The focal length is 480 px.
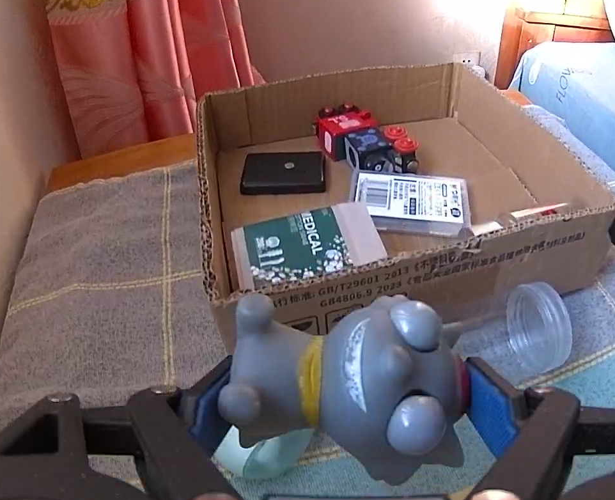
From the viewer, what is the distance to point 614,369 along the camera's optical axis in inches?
9.88

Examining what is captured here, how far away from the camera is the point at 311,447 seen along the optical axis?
0.786 feet

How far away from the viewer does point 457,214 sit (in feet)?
1.06

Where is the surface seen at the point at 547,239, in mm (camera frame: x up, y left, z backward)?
(6, -134, -243)

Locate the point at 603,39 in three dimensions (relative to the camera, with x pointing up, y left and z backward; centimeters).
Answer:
(55.5, -75.8, -97.6)

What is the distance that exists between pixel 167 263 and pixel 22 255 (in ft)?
0.56

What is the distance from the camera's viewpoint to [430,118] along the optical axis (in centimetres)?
46.2

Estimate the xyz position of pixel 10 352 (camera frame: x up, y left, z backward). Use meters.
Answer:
(-0.072, 0.214, -0.286)

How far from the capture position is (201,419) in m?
0.10

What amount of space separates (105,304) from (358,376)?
0.833ft

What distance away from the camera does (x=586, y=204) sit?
0.28 metres

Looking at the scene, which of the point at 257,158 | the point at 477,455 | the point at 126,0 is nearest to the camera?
the point at 477,455

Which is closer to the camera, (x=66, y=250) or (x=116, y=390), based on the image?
(x=116, y=390)

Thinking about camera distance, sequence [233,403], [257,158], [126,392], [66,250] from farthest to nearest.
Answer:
[257,158], [66,250], [126,392], [233,403]

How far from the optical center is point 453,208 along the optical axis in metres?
0.33

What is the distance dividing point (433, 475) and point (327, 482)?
5.5 cm

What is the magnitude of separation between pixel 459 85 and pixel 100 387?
0.41 metres

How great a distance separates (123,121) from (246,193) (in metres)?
0.26

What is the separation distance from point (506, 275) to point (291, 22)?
0.97m

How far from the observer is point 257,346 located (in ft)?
0.41

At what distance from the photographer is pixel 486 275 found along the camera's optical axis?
250mm

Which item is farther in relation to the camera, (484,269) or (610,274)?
(610,274)

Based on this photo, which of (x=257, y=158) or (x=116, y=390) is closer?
(x=116, y=390)
